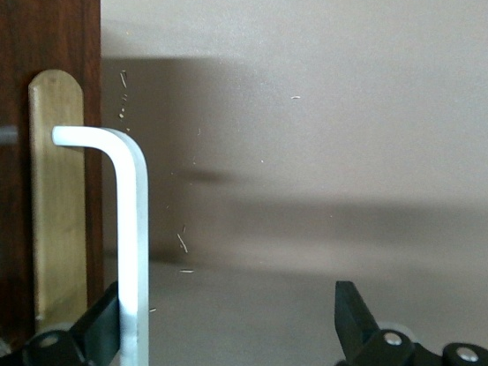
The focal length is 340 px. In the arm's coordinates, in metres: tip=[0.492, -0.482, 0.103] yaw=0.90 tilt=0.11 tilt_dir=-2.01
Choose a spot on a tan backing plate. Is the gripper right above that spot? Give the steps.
Tan backing plate: at (55, 93)
Spot straight below the gripper: (258, 222)
Gap right in the picture ≈ -0.068 m
Gap up in the picture ≈ 0.093 m
Picture right, in the arm's axes = (cos(yaw), sin(yaw)) = (cos(0.90), sin(0.90)) = (0.622, 0.783)
Picture up, in the arm's axes = (-sin(yaw), cos(yaw)) = (-0.783, 0.622)
Move = gap right × picture right + gap up × picture up = -0.068 × (0.622, 0.783) + 0.093 × (-0.783, 0.622) = (-0.115, 0.005) m
Goal = tip + move = (0.492, -0.482) + (-0.115, 0.005) = (0.377, -0.477) m
Length of the move = √((-0.115)² + 0.005²) = 0.115 m
Lined up (within 0.02 m)? 0.115 ≥ 0.02, so no
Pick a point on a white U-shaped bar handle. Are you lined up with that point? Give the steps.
White U-shaped bar handle: at (125, 153)
Spot straight below the gripper: (258, 222)
Gap right in the picture ≈ -0.033 m
Gap up in the picture ≈ 0.069 m
Picture right, in the arm's axes = (cos(yaw), sin(yaw)) = (cos(0.90), sin(0.90)) = (0.622, 0.783)
Picture up, in the arm's axes = (-sin(yaw), cos(yaw)) = (-0.783, 0.622)
Move = gap right × picture right + gap up × picture up = -0.033 × (0.622, 0.783) + 0.069 × (-0.783, 0.622) = (-0.075, 0.017) m
Goal = tip + move = (0.492, -0.482) + (-0.075, 0.017) = (0.417, -0.465) m
Length of the move = √((-0.075)² + 0.017²) = 0.077 m
Lined up (within 0.02 m)? 0.077 ≥ 0.02, so no
